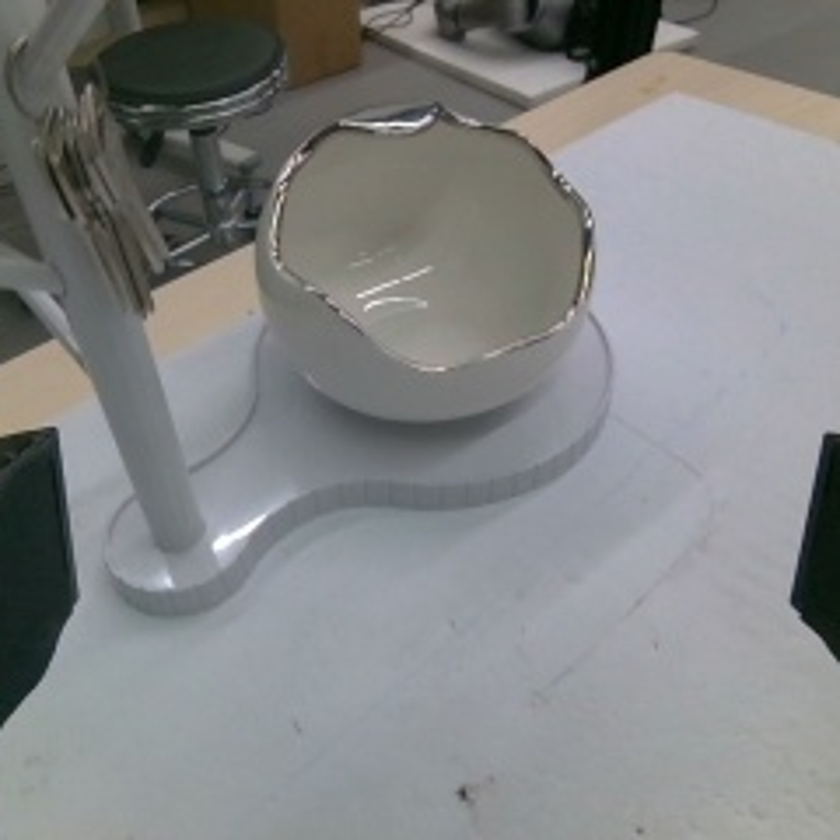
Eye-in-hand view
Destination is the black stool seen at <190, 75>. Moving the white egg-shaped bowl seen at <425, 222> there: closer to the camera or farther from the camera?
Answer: farther
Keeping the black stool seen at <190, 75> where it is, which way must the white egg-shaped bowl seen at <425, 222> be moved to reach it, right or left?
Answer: left
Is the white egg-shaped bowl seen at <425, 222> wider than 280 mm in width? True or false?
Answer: false
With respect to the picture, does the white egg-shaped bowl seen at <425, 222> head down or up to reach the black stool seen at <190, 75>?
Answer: up
